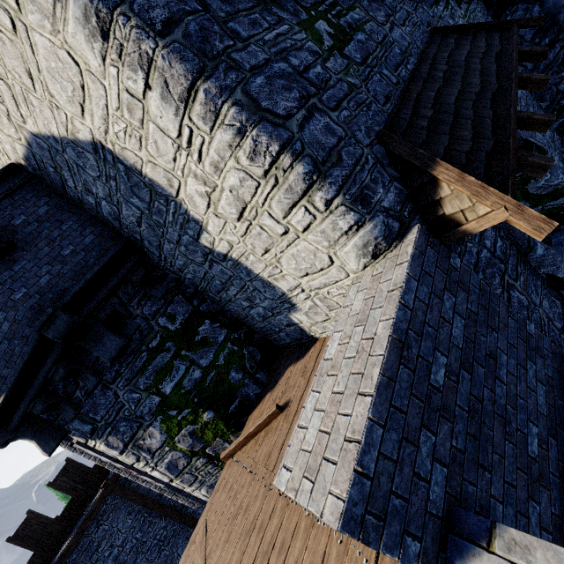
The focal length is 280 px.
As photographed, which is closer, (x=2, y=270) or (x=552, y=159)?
(x=552, y=159)

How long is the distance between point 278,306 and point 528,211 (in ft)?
13.0

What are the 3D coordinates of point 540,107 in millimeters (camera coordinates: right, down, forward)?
(7241, -4897, 7895)

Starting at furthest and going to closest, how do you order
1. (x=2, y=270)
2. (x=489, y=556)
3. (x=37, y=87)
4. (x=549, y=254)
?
1. (x=2, y=270)
2. (x=549, y=254)
3. (x=37, y=87)
4. (x=489, y=556)

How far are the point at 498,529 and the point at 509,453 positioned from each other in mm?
1114

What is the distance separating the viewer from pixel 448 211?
3.28m

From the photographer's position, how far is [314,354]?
572 cm

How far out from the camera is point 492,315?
3.39 metres

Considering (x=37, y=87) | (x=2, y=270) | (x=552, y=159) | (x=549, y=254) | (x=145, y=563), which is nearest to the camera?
(x=552, y=159)

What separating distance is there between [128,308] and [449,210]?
245 inches

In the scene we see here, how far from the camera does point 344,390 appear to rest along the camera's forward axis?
103 inches

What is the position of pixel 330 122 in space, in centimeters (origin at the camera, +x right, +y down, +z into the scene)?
(57, -188, 331)

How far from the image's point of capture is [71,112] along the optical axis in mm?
3686

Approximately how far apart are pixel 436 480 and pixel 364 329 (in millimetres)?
1358

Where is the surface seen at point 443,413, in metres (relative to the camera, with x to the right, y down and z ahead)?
(1.46, 1.19, 2.55)

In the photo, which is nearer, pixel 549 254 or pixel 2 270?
pixel 549 254

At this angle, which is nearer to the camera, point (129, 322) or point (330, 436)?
point (330, 436)

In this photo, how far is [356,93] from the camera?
375 centimetres

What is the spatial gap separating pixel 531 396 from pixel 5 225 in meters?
8.60

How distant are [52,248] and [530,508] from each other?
7.88 metres

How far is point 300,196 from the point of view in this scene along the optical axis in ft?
10.7

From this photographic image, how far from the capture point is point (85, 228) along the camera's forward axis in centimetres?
582

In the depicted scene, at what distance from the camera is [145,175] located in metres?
4.08
